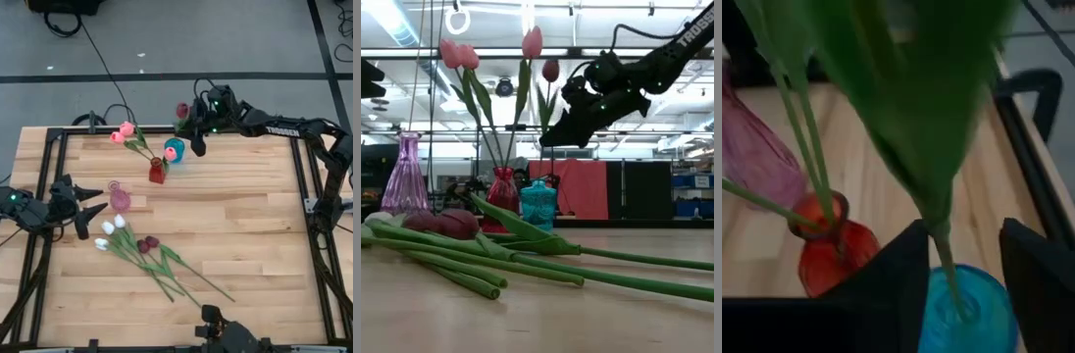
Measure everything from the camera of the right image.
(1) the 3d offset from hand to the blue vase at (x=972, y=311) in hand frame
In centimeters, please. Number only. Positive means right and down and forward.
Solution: [+0.8, +7.0, +3.6]
